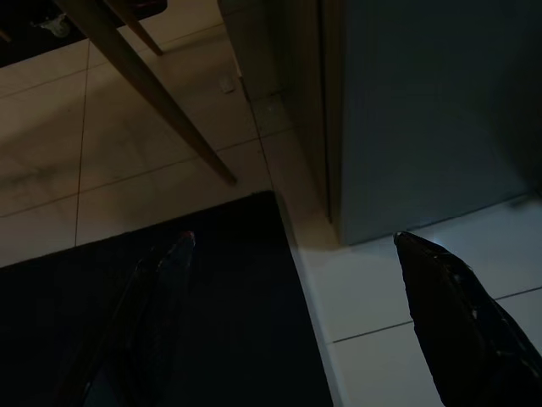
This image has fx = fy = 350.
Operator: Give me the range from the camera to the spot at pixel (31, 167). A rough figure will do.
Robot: 1.02 meters.
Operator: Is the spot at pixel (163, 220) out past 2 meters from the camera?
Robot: No.
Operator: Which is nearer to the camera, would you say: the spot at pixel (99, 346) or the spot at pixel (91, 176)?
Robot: The spot at pixel (99, 346).
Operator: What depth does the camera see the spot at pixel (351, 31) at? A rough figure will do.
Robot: 0.25 meters.
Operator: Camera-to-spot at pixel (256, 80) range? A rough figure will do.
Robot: 0.90 meters.
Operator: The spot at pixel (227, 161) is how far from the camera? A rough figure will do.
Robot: 0.90 meters.
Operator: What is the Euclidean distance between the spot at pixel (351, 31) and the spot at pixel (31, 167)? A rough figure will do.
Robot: 1.09 meters.
